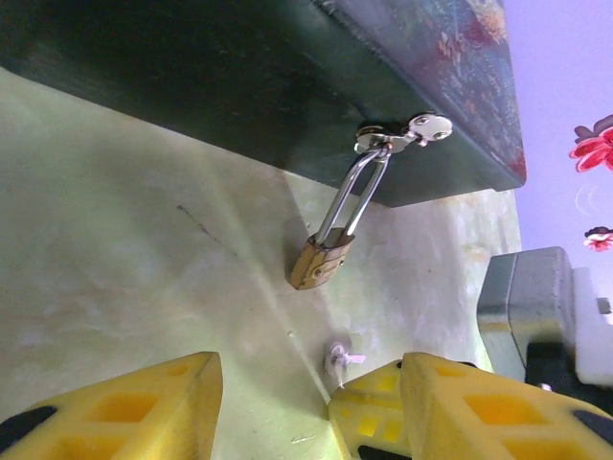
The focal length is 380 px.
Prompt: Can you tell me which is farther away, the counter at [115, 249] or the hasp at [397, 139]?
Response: hasp

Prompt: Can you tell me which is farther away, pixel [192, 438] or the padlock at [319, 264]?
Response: padlock at [319, 264]

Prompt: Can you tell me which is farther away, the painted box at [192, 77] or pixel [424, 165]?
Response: pixel [424, 165]

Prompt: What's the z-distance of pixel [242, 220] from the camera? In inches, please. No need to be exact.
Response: 7

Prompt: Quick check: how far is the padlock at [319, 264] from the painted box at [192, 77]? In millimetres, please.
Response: 93

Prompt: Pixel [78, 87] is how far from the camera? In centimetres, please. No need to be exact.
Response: 12

